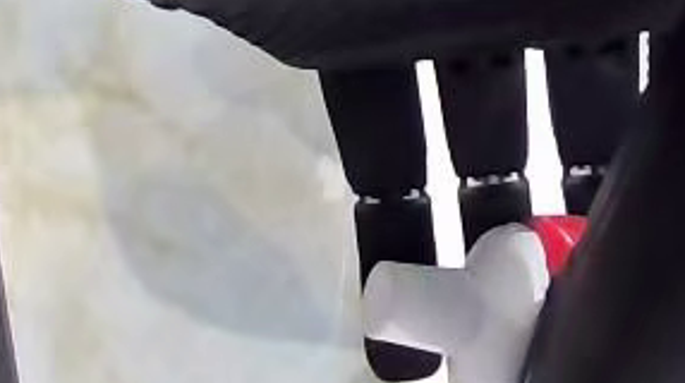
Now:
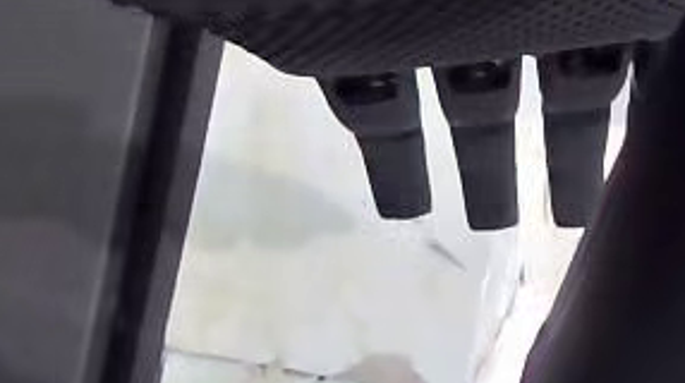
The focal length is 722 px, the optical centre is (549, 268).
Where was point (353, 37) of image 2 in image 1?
on the gripper
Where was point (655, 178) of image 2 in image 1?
on the gripper
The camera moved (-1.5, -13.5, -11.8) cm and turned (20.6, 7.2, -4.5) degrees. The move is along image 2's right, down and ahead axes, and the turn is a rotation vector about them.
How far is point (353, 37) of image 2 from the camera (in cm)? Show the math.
In image 1: it moves with the camera, so can't triangulate
Depth by eye ≈ 8.0 cm
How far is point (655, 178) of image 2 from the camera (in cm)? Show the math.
In image 1: it moves with the camera, so can't triangulate
Depth by eye ≈ 5.3 cm
